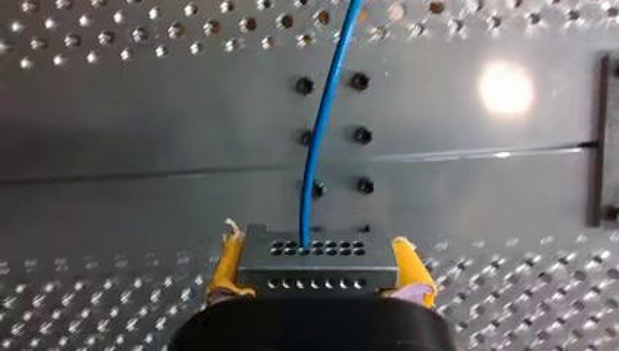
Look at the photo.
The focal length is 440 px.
Along the viewing direction, how far away is point x=510, y=132? Round it. Reply in plain English.
Roughly 25 cm from the viewpoint.
Along the viewing direction, how far away is point x=171, y=94? Round it. Reply in plain English.
Roughly 25 cm from the viewpoint.
Along the viewing direction, how far away is point x=457, y=296? Round it. Reply in plain English.
Roughly 27 cm from the viewpoint.
Along the viewing direction, how far away is point x=387, y=107? Round it. Reply in plain English.
Roughly 25 cm from the viewpoint.
